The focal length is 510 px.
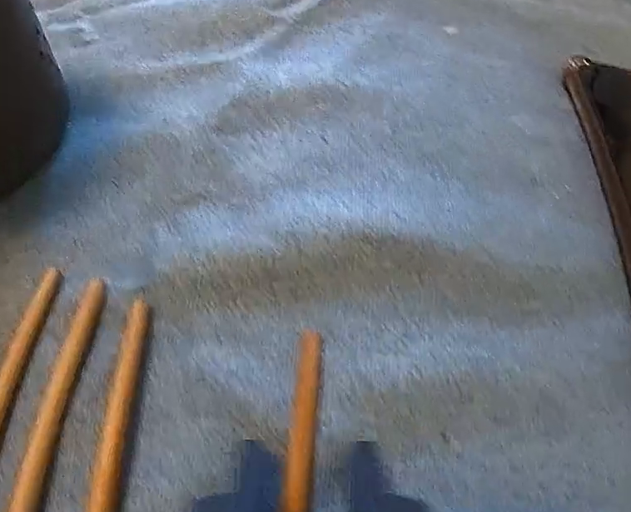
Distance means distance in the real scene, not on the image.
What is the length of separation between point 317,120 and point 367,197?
3.7 centimetres

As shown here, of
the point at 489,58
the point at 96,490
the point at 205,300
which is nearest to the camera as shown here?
the point at 96,490

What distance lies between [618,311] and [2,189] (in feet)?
0.712

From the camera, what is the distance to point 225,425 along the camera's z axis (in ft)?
0.413

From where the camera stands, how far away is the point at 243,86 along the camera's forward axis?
0.188 meters

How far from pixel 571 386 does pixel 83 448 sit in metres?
0.139

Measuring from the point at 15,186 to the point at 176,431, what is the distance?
4.43 inches

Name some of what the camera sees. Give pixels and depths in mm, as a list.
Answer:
- single chopstick (304, 399): 130 mm

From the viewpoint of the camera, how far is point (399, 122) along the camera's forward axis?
7.06 inches

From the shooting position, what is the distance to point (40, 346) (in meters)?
0.136

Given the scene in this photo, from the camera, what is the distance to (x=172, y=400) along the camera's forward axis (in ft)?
0.423

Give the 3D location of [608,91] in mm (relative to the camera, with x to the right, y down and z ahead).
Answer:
(125, -75, 188)

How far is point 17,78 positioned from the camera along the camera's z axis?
5.58 inches

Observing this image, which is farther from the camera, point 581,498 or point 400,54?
point 400,54

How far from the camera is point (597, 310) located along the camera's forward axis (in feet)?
0.473

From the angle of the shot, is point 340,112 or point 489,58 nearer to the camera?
point 340,112

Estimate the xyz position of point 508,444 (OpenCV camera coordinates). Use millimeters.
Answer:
(52, 49, 124)

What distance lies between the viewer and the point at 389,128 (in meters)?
0.177
